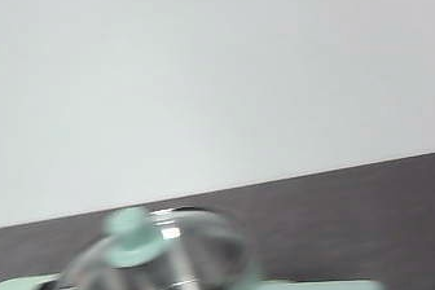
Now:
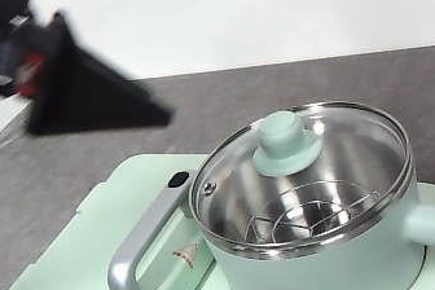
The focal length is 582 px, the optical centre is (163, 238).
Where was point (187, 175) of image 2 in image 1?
[53, 284]
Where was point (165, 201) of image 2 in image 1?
out of view
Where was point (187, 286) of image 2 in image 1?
out of view
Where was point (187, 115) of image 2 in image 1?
[64, 251]
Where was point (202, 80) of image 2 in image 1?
[79, 221]
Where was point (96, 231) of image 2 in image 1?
out of view
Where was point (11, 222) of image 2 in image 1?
out of view
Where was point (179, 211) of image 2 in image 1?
out of view
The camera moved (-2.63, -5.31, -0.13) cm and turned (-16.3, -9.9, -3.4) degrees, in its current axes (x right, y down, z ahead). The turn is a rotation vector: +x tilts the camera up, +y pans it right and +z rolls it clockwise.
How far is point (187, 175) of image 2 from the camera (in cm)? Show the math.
Match in image 1: (53, 284)
Lens distortion: small
With the camera's turn undone = (53, 284) rotated by (16.3, 9.9, 3.4) degrees = (157, 113)
Shift in y = 113 − 175 = -62 px
Pixels from centre = 113 − 238 = -125 px
Depth = (focal length × move down − pixels from centre × move ahead) / shift = (582 × (-5.31) − (-125) × (-0.13)) / (-62) = (-3090.42 − 16.25) / (-62) = -3106.67 / (-62) = 50.1 cm
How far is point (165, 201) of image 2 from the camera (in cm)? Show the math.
Match in image 1: out of view, so can't triangulate
Depth ≈ 49.3 cm
